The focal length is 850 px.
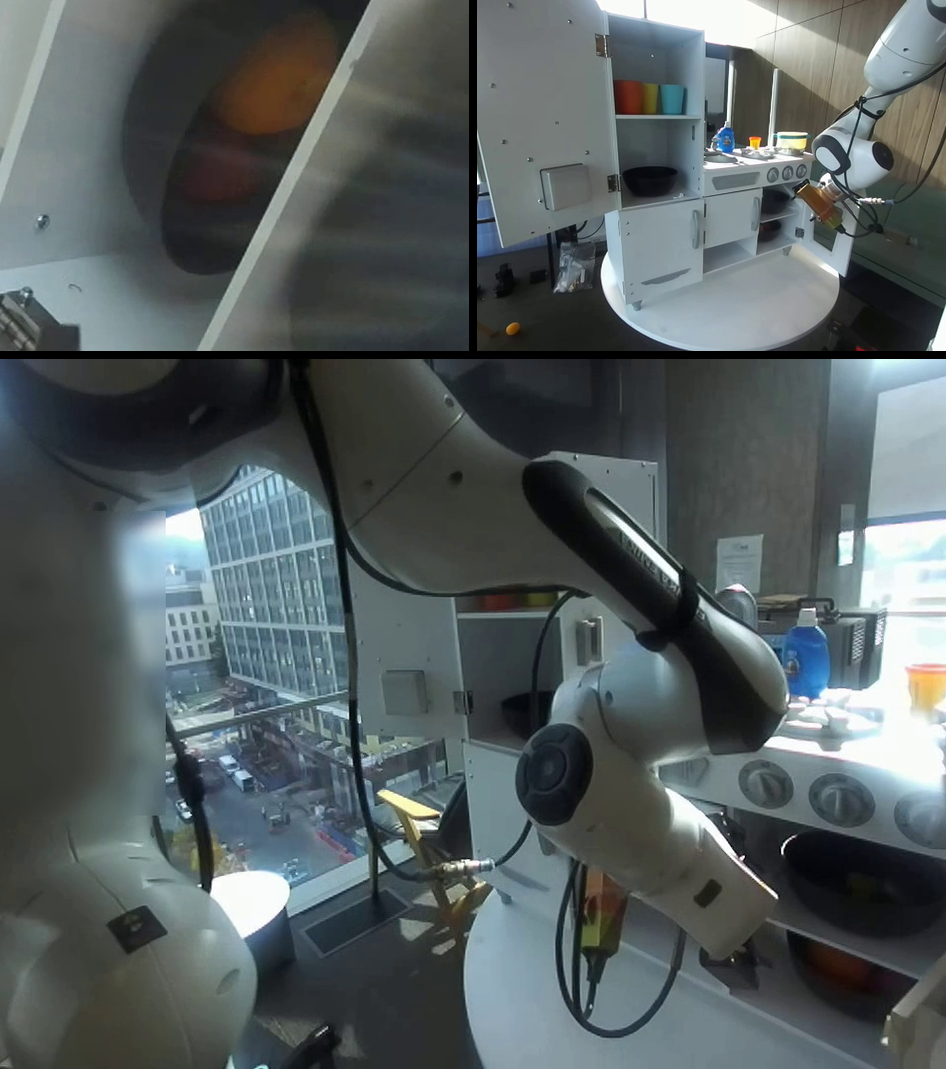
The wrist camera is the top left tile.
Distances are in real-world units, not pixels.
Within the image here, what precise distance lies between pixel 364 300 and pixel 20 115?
7.15 inches

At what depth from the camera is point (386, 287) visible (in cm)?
32.8

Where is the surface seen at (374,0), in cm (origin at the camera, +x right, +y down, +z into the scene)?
(4.5, -5.7, 29.2)

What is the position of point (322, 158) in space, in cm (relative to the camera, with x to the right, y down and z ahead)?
(3.1, -0.6, 31.4)

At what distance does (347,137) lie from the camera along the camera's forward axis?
320 millimetres

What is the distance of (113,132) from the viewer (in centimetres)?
44.1

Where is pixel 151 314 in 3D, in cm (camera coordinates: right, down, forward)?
(-4.5, 7.6, 46.0)

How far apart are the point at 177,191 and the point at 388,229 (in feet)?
0.503

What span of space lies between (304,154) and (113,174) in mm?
176

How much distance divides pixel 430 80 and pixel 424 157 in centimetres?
2.9

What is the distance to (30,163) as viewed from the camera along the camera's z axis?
1.348 feet

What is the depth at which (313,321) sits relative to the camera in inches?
13.53

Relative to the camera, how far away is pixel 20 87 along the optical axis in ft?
1.562

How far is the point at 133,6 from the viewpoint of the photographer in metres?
0.404

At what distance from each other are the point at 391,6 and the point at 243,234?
215 millimetres

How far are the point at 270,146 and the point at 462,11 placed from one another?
16.5cm

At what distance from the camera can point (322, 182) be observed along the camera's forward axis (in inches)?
12.73

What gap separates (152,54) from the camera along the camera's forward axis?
41.5 cm
